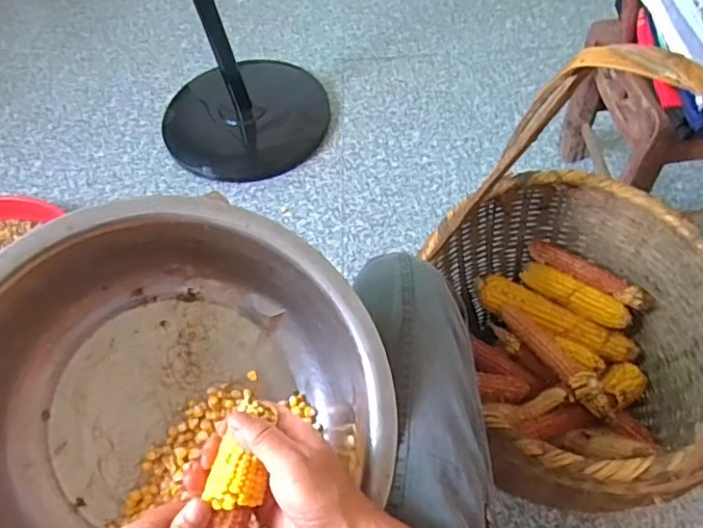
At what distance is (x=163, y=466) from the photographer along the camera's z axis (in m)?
0.52

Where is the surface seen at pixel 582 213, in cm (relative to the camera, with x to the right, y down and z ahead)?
(33.0, -7.2, 84.2)

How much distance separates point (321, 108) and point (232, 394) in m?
0.93

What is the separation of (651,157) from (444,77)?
591 mm

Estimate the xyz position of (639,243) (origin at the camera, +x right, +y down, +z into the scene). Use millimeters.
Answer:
(397, -28, 815)

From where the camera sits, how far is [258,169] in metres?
1.35

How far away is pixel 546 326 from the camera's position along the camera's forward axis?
0.87 meters

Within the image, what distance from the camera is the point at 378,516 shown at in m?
0.41

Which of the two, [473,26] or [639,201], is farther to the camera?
[473,26]

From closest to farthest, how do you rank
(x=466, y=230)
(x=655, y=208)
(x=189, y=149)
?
(x=655, y=208), (x=466, y=230), (x=189, y=149)

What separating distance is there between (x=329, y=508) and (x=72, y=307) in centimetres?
28.3

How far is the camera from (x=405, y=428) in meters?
0.47

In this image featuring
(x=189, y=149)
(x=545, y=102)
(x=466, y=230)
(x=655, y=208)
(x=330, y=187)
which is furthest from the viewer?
(x=189, y=149)

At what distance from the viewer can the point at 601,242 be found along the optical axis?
860 mm

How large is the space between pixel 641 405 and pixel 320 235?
604mm

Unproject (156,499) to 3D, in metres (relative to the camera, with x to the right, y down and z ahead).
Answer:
(-0.167, 0.202, 0.506)

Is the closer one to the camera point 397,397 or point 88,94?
point 397,397

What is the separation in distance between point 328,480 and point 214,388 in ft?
0.59

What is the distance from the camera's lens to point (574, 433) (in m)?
0.74

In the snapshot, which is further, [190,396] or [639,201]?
[639,201]

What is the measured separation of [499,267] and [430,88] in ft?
1.84

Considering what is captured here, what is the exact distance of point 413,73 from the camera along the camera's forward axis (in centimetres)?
134.8

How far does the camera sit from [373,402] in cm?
47.0
